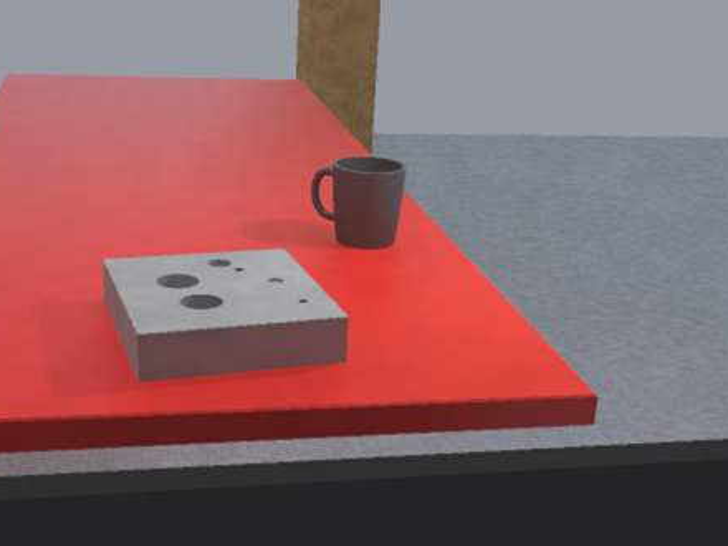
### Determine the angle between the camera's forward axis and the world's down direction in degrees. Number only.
71

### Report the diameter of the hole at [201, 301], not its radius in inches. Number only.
1.5

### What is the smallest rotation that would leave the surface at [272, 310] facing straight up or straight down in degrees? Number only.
0

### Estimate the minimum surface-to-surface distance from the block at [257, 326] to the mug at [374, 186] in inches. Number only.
6.3

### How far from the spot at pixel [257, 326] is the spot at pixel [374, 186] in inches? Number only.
14.5

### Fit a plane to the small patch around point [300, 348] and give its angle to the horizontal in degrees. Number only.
90

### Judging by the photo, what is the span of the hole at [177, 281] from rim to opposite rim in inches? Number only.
1.6

